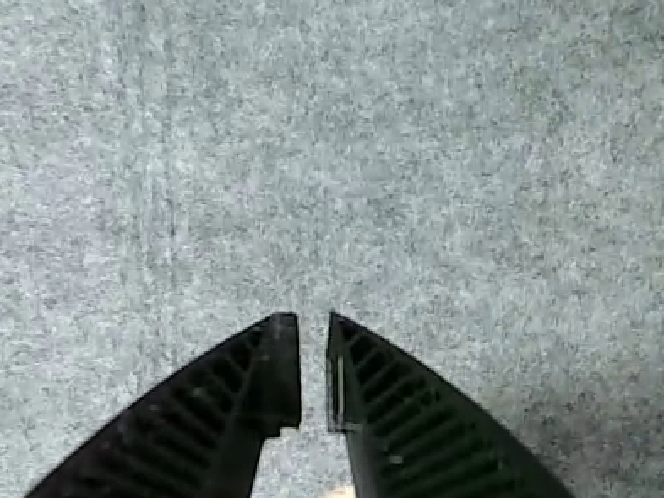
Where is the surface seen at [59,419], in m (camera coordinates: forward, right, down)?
(0.276, -0.096, 0.060)

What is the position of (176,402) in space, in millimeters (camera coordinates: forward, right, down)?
(108, -22, 21)

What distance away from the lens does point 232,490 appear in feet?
0.338

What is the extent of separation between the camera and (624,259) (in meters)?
0.248

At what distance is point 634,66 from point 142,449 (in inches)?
7.63

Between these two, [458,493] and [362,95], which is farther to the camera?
[362,95]

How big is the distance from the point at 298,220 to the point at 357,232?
0.065 feet

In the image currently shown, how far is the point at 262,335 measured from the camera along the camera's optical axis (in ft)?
0.427

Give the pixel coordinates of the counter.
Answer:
[482,16]

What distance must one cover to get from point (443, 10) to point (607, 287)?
0.339 ft

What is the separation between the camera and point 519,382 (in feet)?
0.860

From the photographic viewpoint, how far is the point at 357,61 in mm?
235

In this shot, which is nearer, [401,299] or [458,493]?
[458,493]

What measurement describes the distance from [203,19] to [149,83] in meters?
0.027

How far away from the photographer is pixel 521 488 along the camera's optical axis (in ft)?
0.299

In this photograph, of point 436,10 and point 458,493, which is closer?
point 458,493

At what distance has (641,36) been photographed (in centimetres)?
22.9

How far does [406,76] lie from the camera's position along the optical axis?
0.235 meters
